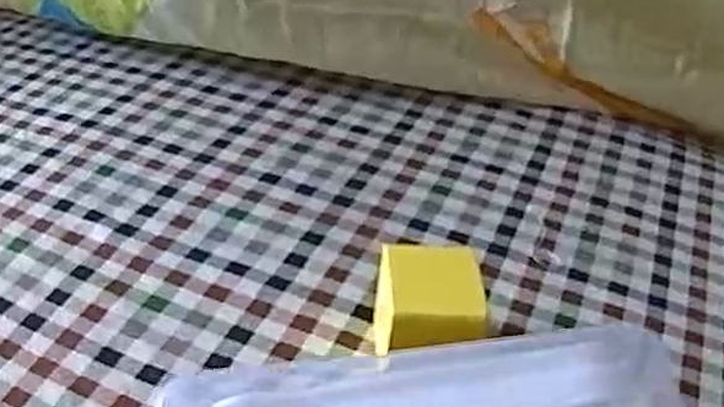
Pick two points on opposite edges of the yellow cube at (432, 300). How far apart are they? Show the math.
Actual size ~ 2.7 cm
Opposite edges: (376, 300), (485, 300)
Apparent size = 485 - 376 = 109 px
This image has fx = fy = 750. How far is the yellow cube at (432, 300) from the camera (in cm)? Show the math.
Distance = focal length * actual size / apparent size = 750 * 2.7 / 109 = 18.6 cm
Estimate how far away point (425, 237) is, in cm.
25.0
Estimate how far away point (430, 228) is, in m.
0.254
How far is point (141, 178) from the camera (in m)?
0.252
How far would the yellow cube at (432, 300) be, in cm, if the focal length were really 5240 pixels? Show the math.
Distance = focal length * actual size / apparent size = 5240 * 2.7 / 109 = 129.8 cm
